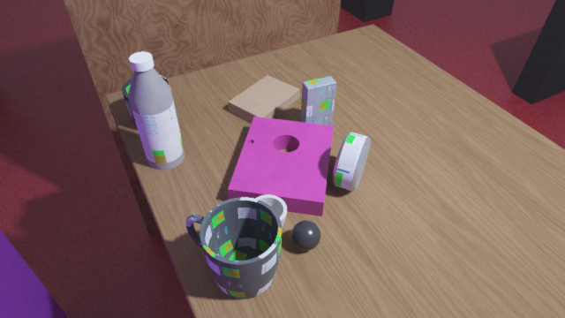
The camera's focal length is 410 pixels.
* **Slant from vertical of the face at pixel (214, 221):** 1 degree
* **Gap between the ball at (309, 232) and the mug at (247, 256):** 1.1 in
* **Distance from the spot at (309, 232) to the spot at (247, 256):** 3.5 in
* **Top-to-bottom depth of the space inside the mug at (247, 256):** 3.4 in
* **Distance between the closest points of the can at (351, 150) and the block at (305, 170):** 0.3 in
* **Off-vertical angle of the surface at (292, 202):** 1 degree
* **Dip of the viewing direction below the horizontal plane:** 44 degrees
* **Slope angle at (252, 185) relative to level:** 0 degrees
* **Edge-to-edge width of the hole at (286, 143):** 1.7 in
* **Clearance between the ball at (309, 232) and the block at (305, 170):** 1.3 in
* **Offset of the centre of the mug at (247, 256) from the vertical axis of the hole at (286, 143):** 8.7 in
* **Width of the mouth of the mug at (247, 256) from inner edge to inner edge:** 3.3 in
